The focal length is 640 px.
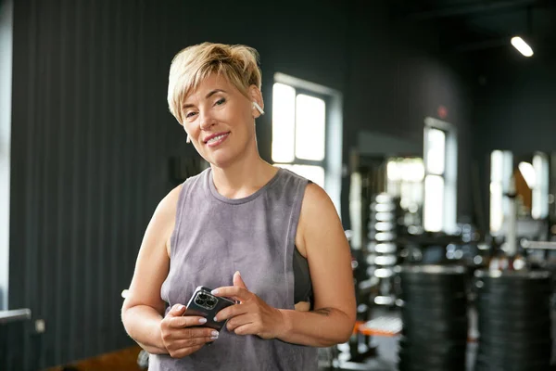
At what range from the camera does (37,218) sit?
3934mm

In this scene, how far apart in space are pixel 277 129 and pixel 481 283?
328 centimetres

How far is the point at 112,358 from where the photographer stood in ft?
14.6

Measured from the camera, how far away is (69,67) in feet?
13.6

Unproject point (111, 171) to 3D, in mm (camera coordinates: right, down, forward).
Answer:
(-1172, -101, 4500)

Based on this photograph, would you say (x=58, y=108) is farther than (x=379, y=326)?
No

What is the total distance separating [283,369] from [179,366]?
0.19 meters

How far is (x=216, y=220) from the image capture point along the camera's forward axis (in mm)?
1154

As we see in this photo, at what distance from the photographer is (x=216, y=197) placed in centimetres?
118

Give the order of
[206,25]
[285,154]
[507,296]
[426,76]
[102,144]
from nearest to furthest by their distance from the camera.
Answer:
[507,296] < [102,144] < [206,25] < [285,154] < [426,76]

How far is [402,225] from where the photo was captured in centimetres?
756

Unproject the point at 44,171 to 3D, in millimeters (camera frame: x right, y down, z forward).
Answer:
(-1456, -89, 3973)

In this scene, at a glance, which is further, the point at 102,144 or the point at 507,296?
the point at 102,144

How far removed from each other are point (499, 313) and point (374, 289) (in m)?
2.10

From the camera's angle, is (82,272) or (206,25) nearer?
(82,272)

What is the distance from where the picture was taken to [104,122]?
443 centimetres

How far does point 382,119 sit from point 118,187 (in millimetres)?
4995

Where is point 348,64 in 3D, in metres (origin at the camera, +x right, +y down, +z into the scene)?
(0.87, -1.48, 7.82)

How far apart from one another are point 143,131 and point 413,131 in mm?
5947

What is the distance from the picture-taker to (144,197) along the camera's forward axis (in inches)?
189

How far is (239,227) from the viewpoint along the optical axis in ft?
3.74

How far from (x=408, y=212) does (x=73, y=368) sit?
5.72 meters

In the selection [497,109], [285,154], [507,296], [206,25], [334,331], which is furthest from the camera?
[497,109]
